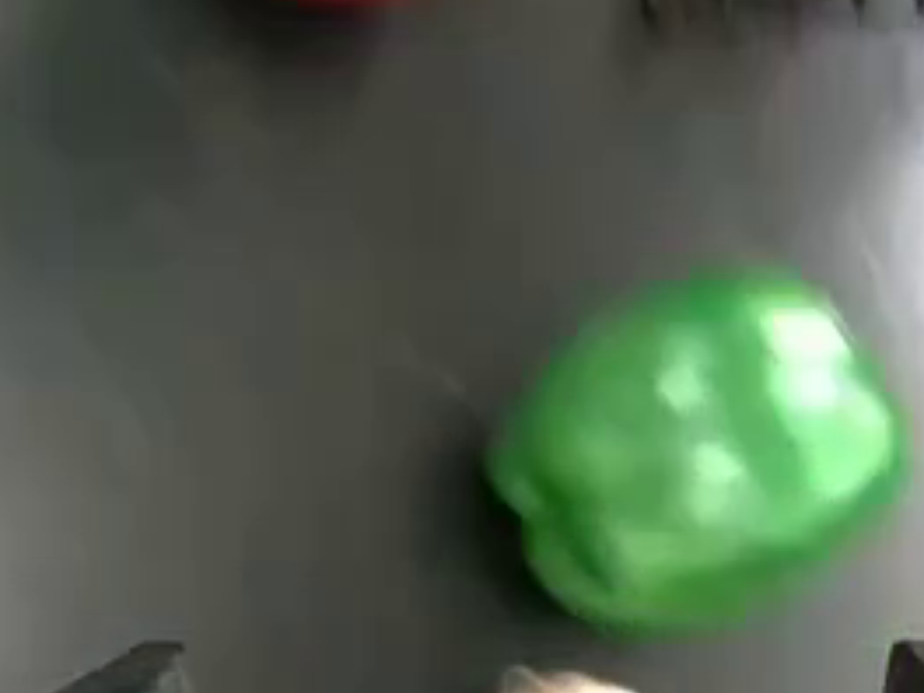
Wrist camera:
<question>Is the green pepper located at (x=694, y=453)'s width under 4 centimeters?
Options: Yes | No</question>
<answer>No</answer>
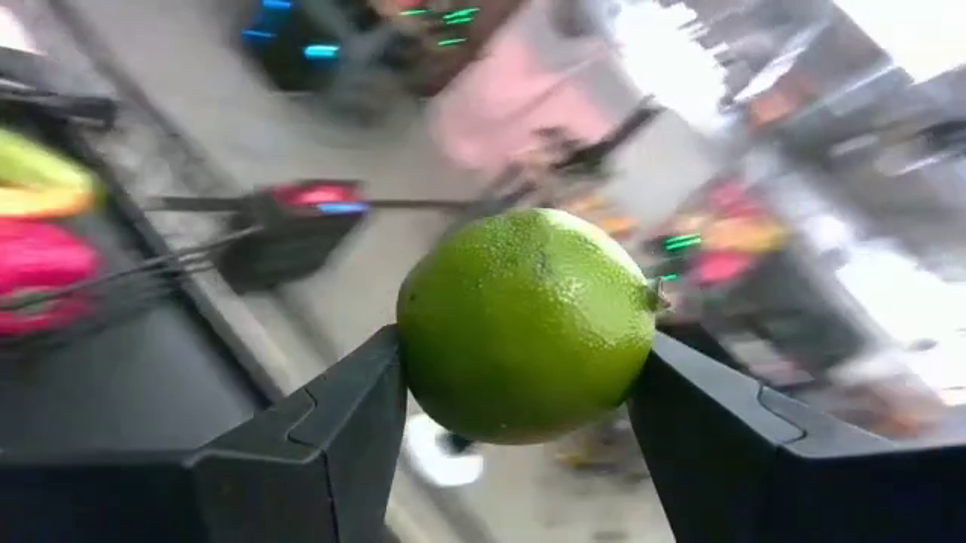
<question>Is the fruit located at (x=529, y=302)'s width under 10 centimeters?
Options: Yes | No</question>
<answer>Yes</answer>
